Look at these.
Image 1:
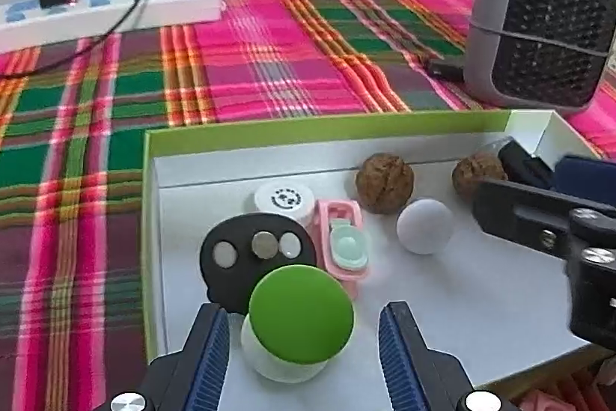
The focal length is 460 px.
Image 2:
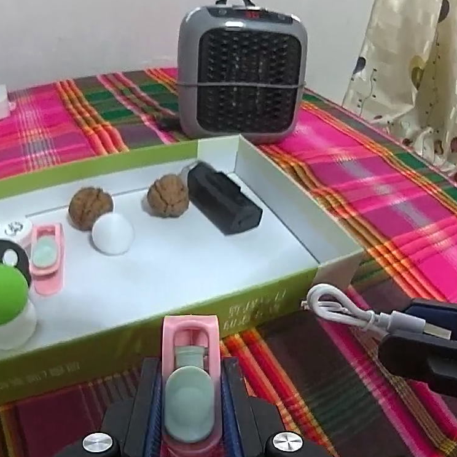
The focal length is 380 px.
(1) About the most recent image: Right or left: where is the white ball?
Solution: Left.
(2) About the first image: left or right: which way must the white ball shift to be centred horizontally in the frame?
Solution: Left.
